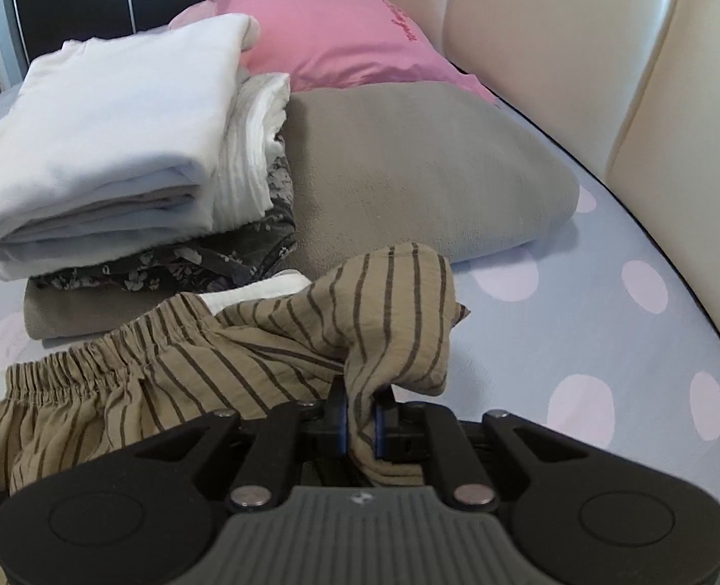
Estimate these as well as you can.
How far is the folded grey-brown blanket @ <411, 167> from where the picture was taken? about 32.5cm
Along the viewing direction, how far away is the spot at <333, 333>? about 14.1cm
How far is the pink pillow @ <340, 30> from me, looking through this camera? about 49.6cm
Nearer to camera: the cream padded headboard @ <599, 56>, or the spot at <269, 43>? the cream padded headboard @ <599, 56>
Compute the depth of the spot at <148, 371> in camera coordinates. about 14.5cm
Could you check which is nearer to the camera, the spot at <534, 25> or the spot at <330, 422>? the spot at <330, 422>
